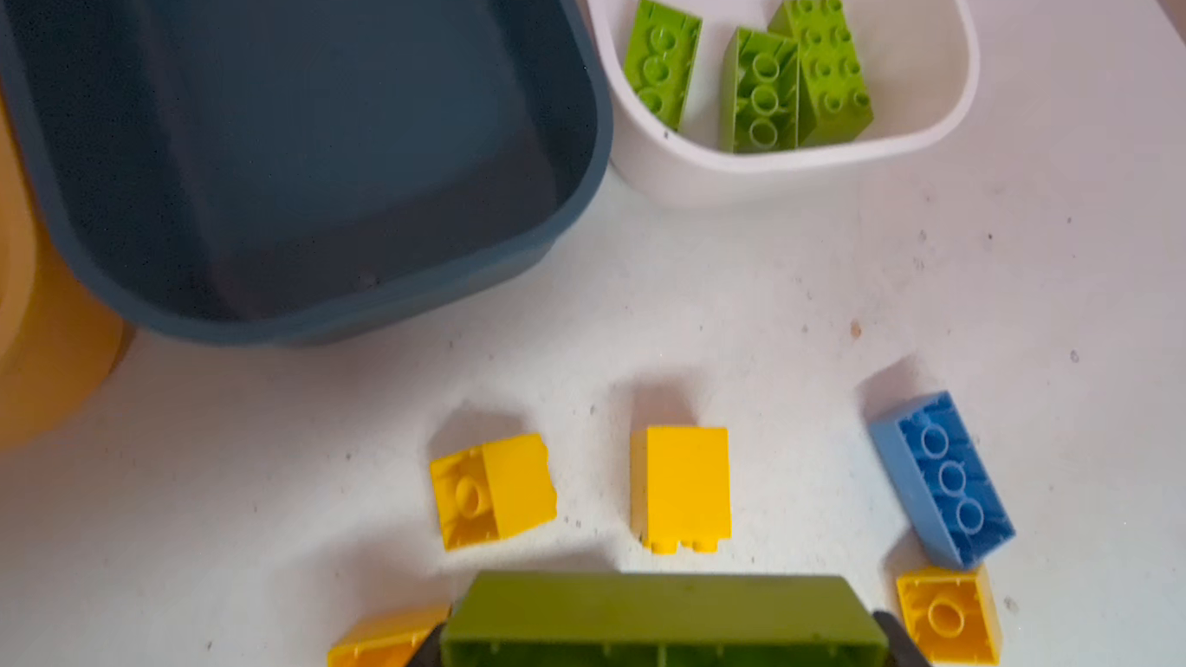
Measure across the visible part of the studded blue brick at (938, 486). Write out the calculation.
Real size ≈ 3.9 cm
Edges: (902, 504), (983, 466)
Size in pixels = sqrt((983 - 902)^2 + (504 - 466)^2) = 89 px
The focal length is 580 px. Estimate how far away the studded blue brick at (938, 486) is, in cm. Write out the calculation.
Distance = focal length * real size / size in pixels = 580 * 3.9 / 89 = 25.4 cm
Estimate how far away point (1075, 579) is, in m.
0.278
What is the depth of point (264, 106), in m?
0.237
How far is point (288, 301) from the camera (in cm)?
22.4
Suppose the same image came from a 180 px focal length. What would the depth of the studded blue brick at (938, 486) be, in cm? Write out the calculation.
Distance = focal length * real size / size in pixels = 180 * 3.9 / 89 = 7.9 cm
